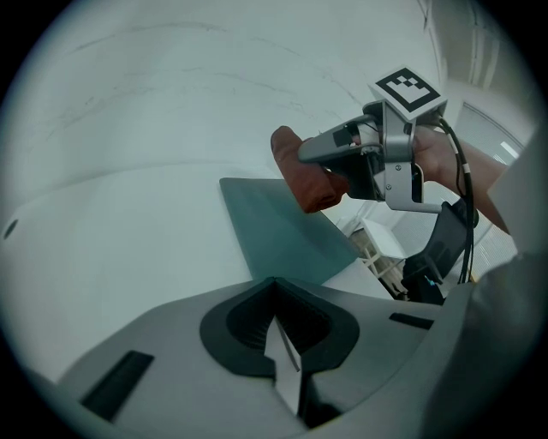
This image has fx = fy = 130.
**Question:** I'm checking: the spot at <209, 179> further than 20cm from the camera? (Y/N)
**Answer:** Y.

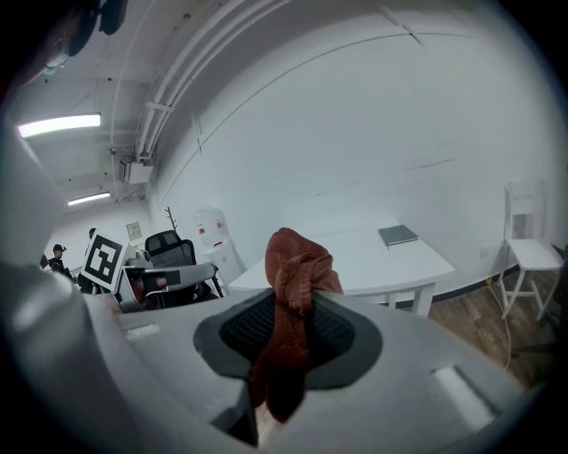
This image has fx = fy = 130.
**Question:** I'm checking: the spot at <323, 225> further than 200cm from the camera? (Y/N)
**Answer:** N.

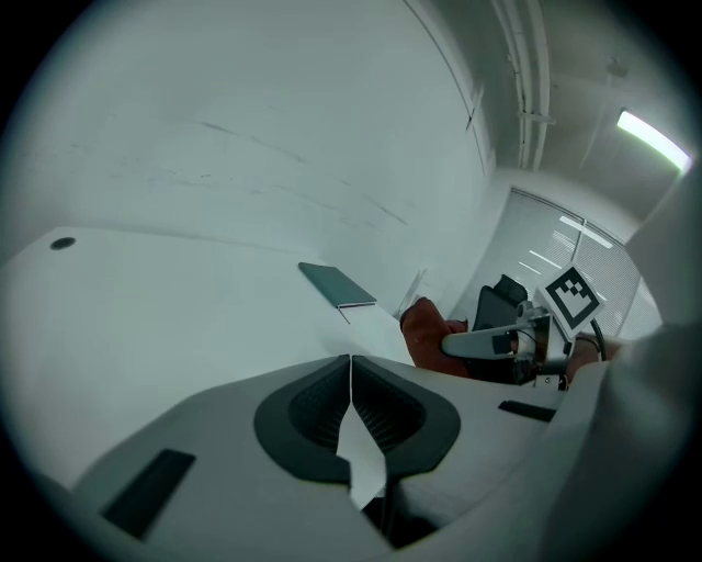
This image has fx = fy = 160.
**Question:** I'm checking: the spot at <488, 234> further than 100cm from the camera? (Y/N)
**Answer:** Y.

